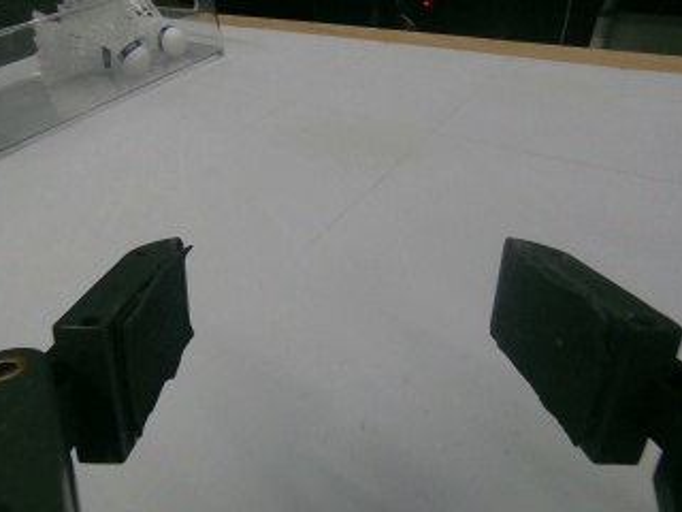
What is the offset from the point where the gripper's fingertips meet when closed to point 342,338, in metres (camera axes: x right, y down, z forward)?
(0.000, 0.026, 0.069)

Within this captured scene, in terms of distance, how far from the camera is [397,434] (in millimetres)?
150

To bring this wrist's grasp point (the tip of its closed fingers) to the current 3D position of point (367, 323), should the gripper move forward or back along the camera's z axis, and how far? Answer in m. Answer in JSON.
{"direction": "forward", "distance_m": 0.074}

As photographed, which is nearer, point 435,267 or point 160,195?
point 435,267

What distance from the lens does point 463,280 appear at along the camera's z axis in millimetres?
201

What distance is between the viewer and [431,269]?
0.208 meters

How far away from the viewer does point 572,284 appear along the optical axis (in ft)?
0.270

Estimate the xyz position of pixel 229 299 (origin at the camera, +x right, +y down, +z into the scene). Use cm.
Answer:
(-4.9, 1.9, 20.0)

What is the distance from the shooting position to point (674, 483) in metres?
0.069

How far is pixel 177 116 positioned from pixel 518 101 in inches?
9.90

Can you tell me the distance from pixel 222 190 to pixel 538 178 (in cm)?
17.5

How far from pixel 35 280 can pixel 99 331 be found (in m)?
0.193

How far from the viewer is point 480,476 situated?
0.456 ft

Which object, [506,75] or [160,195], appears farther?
[506,75]

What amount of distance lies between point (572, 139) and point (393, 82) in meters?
0.148

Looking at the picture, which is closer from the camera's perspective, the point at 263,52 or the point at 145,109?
the point at 145,109

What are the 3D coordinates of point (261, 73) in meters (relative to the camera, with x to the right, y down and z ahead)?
(-0.072, -0.164, 0.411)

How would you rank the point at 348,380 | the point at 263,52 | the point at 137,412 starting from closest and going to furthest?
the point at 137,412
the point at 348,380
the point at 263,52

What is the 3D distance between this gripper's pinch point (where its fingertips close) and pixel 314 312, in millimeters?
82

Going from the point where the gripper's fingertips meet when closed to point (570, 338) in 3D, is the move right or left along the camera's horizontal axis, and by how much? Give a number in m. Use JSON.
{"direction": "right", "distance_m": 0.039}

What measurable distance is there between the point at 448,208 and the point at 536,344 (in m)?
0.157

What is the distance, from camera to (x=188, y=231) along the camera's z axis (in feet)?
0.787

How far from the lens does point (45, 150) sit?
326mm

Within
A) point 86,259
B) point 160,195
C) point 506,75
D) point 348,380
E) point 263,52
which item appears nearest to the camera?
point 348,380

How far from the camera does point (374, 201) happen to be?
25.0 centimetres

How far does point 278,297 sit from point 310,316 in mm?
19

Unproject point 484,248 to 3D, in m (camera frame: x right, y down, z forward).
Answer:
(0.065, -0.003, 0.216)
